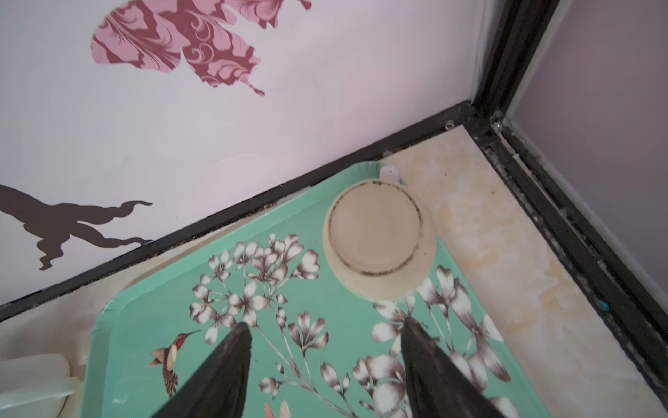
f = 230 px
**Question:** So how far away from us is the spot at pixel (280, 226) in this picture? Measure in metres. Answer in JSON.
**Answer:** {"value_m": 0.304}

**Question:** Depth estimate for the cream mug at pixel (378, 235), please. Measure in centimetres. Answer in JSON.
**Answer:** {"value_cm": 16.3}

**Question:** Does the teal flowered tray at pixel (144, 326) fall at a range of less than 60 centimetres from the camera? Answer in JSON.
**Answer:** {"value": true}

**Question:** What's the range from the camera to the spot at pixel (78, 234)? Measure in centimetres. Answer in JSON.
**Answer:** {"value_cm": 35.7}

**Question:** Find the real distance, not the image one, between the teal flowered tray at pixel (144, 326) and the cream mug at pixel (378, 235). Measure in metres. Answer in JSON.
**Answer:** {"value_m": 0.339}

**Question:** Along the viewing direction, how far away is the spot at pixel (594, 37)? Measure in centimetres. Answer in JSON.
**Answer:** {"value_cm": 18.9}

